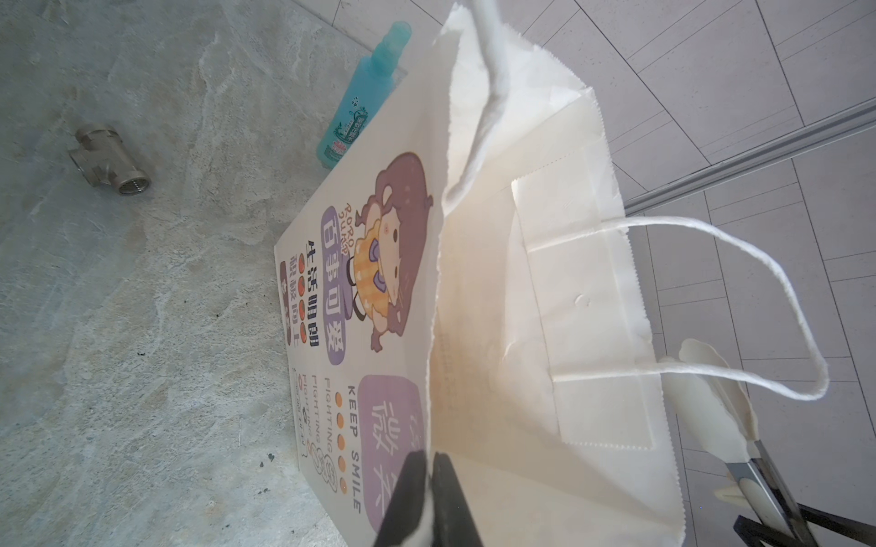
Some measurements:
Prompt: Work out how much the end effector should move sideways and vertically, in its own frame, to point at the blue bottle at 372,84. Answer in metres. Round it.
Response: left 0.04 metres, then up 0.12 metres

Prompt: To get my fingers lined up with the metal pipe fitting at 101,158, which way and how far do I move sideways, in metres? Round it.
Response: left 0.25 metres

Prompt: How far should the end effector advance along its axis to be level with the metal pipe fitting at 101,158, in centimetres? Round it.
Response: 20 centimetres

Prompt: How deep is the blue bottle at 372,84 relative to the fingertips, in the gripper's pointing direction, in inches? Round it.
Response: 10 inches

